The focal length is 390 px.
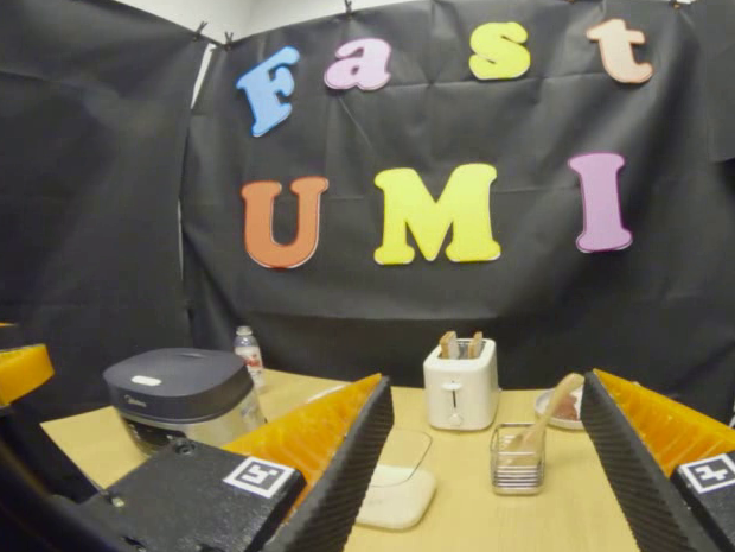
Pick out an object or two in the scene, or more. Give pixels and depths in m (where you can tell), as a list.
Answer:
- wooden spoon (547,413): 0.450 m
- dark-lidded rice cooker (180,394): 0.422 m
- small bottle (247,349): 0.890 m
- white toaster (455,386): 0.651 m
- wire chopstick holder (516,458)

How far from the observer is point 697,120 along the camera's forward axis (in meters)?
0.702

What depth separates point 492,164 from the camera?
0.978 metres

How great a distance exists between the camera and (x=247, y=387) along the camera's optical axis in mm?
553

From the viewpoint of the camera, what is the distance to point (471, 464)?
539 millimetres

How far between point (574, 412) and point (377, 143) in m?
0.965

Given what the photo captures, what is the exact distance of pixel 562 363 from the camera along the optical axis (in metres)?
0.907

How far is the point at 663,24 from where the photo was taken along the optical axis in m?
0.716

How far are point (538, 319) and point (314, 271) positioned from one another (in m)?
0.647

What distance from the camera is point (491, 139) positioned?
0.976 metres

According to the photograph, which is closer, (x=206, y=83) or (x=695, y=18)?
(x=695, y=18)

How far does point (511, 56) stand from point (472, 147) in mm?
391

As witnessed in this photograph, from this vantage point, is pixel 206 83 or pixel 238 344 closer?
pixel 238 344

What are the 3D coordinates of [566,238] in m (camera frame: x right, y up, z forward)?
(0.506, 0.105, 0.873)

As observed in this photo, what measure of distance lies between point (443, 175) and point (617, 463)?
1025 mm

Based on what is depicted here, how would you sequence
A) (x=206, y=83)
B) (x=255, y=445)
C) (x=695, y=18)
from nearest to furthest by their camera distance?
(x=255, y=445)
(x=695, y=18)
(x=206, y=83)

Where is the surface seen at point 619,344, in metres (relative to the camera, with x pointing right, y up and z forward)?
(0.654, -0.234, 0.843)

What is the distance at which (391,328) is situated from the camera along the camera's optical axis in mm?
1049
